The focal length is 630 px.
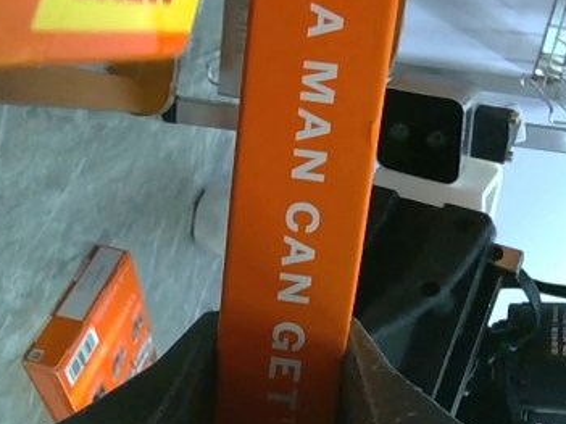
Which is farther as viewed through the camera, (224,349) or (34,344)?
(34,344)

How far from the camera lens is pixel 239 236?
113 millimetres

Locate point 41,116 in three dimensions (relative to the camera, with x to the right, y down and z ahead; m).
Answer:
(-0.130, -0.051, 0.348)

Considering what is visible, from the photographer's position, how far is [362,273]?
23.9 cm

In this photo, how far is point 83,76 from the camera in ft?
1.101

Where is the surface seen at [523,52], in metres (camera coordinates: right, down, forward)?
(0.272, -0.180, 0.713)

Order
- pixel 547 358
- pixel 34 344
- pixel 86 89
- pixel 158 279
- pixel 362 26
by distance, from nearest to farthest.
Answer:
pixel 362 26
pixel 547 358
pixel 86 89
pixel 34 344
pixel 158 279

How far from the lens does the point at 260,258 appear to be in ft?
0.372

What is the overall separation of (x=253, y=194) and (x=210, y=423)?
41 mm

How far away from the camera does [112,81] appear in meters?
0.366

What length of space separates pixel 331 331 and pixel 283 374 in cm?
1.2

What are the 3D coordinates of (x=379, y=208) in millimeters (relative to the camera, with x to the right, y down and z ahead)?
(40, -1, 257)

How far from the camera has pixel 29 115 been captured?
33.6cm

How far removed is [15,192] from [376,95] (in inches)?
10.89

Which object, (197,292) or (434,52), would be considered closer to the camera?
(197,292)

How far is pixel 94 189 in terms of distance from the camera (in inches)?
16.48

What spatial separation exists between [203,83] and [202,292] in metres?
0.239

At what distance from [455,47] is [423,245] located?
21.21 inches

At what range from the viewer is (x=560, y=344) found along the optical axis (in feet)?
0.957

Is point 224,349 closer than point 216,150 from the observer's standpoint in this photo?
Yes

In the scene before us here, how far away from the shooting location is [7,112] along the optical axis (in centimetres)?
31.8

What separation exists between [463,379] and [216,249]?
0.393 m

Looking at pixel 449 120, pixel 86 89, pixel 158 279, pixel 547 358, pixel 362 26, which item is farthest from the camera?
pixel 158 279
